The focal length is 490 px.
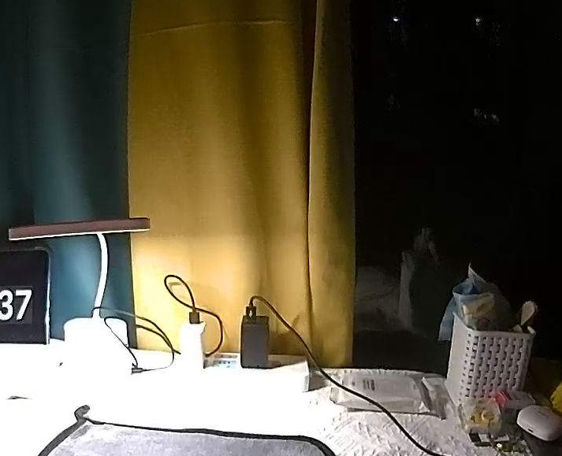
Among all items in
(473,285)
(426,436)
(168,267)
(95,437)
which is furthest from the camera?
(168,267)

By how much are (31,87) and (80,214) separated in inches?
8.54

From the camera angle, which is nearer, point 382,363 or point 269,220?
point 269,220

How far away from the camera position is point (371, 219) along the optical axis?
0.693 metres

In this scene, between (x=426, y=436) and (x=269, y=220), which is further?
(x=269, y=220)

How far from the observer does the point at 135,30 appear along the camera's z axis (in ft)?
2.072

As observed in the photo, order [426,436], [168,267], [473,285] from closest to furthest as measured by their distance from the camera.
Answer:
[426,436], [473,285], [168,267]

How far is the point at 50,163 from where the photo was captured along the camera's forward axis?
0.669m

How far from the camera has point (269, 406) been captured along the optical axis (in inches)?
23.34

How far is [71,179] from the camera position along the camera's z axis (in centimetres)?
67.3

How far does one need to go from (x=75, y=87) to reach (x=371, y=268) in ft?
1.676

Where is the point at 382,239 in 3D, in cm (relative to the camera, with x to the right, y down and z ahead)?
(14.6, 1.3, 69.5)

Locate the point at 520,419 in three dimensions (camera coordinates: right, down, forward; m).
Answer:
(0.303, 0.223, 0.519)

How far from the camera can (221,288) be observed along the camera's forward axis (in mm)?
696

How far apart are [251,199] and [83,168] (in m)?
0.255

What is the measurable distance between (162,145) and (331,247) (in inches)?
10.73

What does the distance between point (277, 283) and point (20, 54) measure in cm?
55.6

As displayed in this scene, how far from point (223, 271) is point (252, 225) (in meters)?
0.081

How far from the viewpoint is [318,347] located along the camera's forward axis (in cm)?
71.0

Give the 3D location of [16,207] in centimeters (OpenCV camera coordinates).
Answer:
(-42.8, -5.3, 71.8)

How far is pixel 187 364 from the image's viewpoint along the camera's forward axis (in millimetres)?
638

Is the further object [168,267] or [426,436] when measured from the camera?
[168,267]

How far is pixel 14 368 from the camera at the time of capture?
1.816 ft
